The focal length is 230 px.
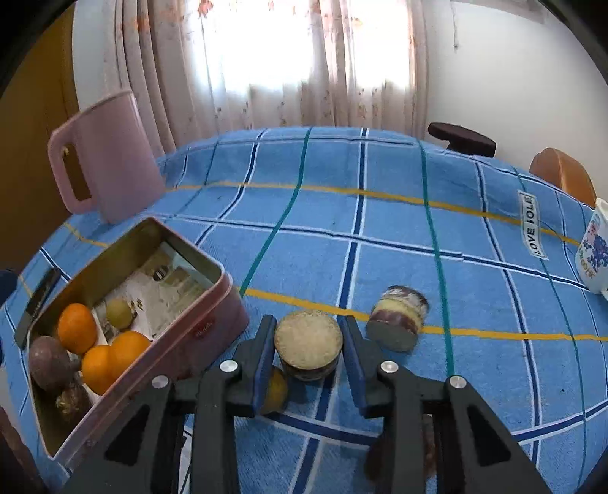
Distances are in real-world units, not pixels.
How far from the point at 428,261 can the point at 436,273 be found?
0.014m

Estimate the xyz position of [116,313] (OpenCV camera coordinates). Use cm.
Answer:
(-15.6, 4.3, 14.1)

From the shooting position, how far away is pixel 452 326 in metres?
0.137

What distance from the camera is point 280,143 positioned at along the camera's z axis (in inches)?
11.67

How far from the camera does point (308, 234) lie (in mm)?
219

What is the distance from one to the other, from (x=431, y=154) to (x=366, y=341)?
25.1 centimetres

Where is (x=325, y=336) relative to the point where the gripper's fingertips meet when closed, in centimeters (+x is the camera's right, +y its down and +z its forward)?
(0.8, 0.0, -2.1)

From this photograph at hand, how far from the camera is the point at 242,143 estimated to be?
315 mm

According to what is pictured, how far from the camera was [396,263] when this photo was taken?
0.599ft

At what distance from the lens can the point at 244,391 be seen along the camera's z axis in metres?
0.068

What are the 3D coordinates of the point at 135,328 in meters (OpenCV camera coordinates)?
(-0.144, 0.056, 0.152)

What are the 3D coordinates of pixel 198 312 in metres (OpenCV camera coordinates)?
(-0.058, 0.027, 0.114)

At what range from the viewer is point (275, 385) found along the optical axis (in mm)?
105

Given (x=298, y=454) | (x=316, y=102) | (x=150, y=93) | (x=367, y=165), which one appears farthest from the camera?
(x=316, y=102)

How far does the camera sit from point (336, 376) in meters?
0.125

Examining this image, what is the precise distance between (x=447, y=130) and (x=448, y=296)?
1.876 m

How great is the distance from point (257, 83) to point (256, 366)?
1214 mm

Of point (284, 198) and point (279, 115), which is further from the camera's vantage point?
point (279, 115)

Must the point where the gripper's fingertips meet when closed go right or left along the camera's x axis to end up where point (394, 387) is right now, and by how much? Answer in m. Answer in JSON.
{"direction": "right", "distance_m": 0.028}

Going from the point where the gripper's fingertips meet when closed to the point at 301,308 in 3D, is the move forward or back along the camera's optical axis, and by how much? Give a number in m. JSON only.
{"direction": "forward", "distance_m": 0.031}

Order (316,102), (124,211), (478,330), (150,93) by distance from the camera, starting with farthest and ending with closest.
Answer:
(316,102) > (150,93) > (124,211) > (478,330)

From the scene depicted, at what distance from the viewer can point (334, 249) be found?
20.1 cm

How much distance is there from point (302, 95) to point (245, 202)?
1.135 meters

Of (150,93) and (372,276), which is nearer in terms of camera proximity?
(372,276)

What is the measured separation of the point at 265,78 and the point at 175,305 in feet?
3.811

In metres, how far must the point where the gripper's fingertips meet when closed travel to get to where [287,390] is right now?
0.040

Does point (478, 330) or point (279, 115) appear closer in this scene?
point (478, 330)
